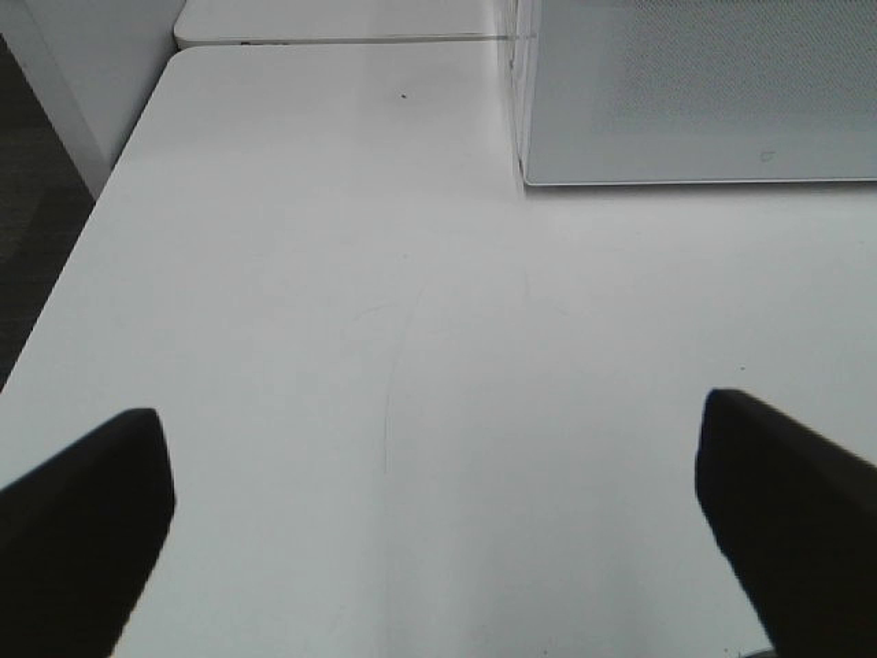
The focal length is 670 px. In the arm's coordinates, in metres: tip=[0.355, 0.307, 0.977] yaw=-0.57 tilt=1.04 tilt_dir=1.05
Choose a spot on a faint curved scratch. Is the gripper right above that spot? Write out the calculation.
Faint curved scratch: at (372, 310)
Spot straight below the gripper: below the image
Gap right in the image ≈ -0.057 m
Gap up in the image ≈ 0.237 m
Image right, in the arm's axes = (cos(yaw), sin(yaw)) = (cos(-0.57), sin(-0.57)) = (0.842, -0.540)
Image up, in the arm's axes = (-sin(yaw), cos(yaw)) = (0.540, 0.842)
Move = gap right · image right + gap up · image up = -0.057 · (0.842, -0.540) + 0.237 · (0.540, 0.842) = (0.080, 0.230) m
Target = tip + move = (0.355, 0.307) + (0.080, 0.230) = (0.435, 0.537) m
Distance to move = √(0.080² + 0.230²) = 0.244 m
Lined up (within 0.02 m)? 0.244 ≥ 0.02, so no
